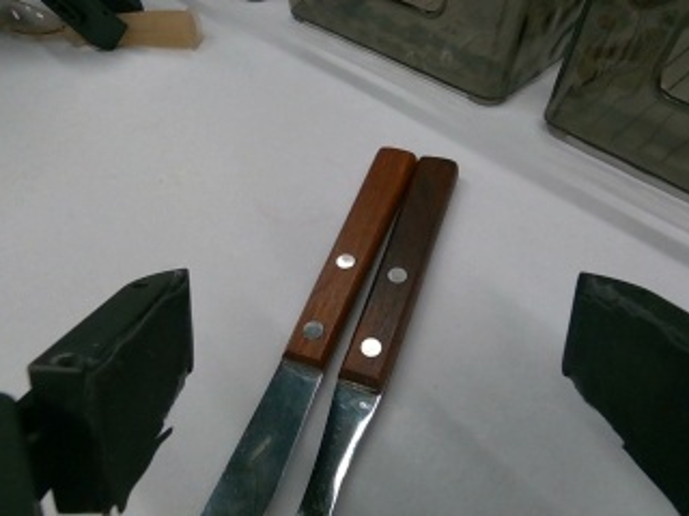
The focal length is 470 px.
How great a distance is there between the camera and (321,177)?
0.625ft

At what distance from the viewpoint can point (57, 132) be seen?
0.218 m

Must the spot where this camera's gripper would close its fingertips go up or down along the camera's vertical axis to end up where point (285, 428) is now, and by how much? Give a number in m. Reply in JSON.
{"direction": "down", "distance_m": 0.038}

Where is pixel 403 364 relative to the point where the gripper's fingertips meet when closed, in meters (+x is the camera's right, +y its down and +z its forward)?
(0.012, 0.025, 0.026)

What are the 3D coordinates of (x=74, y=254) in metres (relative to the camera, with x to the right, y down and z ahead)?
(-0.099, -0.001, 0.169)

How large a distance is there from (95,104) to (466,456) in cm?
23.1

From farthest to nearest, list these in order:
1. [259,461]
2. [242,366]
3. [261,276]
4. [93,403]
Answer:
[261,276] → [242,366] → [259,461] → [93,403]

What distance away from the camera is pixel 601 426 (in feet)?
0.411

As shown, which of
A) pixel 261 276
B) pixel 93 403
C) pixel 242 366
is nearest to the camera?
pixel 93 403

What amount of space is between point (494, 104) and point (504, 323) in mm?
117

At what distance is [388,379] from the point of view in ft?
0.427

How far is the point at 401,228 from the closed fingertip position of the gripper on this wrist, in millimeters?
51

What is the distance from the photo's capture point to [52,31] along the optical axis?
278 millimetres

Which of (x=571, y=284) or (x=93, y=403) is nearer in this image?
(x=93, y=403)

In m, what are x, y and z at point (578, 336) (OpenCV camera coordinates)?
(0.045, 0.015, 0.091)

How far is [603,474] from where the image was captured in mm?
118

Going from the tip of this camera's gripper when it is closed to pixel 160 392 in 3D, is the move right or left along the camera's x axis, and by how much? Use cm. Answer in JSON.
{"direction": "left", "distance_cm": 3.6}

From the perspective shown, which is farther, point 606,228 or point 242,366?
point 606,228

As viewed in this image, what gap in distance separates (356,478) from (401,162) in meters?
0.112

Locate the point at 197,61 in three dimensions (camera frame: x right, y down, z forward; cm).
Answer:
(-8.1, -10.9, 25.5)

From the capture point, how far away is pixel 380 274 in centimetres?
14.7

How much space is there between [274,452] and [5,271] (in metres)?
0.123

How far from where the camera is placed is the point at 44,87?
244mm

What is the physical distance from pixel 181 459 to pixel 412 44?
204 mm

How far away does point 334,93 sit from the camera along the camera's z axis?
22.9cm

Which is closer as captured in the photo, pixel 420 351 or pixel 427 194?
pixel 420 351

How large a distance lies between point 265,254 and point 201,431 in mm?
63
